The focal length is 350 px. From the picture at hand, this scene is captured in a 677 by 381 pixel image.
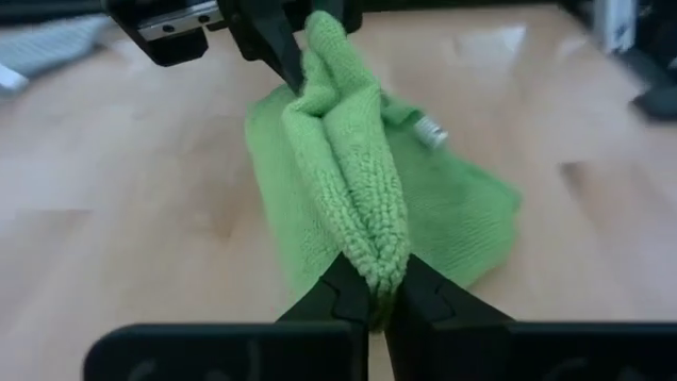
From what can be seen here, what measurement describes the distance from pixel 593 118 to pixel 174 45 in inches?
11.33

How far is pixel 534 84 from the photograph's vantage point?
26.6 cm

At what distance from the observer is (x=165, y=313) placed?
15.8 centimetres

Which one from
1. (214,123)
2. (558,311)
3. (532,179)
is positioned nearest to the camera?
(558,311)

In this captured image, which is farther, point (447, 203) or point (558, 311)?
point (447, 203)

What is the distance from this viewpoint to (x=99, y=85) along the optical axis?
12.21 inches

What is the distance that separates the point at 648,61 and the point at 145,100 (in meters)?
0.42

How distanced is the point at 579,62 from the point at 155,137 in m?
0.34

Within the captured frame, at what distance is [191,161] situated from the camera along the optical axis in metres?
0.23

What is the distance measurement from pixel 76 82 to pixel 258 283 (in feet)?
0.95

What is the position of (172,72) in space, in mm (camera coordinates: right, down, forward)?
(-152, -108, 317)

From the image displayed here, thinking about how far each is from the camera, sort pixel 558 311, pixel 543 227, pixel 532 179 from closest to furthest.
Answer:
1. pixel 558 311
2. pixel 543 227
3. pixel 532 179

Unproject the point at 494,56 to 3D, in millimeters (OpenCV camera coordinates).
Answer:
(137, -117, 299)

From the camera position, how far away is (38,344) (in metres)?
0.15

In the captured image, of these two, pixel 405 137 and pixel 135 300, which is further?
pixel 405 137

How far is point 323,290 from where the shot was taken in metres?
0.07

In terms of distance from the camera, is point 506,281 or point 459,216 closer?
point 506,281

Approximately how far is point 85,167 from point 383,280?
0.798 feet

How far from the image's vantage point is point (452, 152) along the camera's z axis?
0.21 meters

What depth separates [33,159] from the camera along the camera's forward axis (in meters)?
0.24

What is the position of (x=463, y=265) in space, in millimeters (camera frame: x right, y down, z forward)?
(60, 36, 163)

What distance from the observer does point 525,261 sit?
163 mm

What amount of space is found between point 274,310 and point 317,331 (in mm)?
130
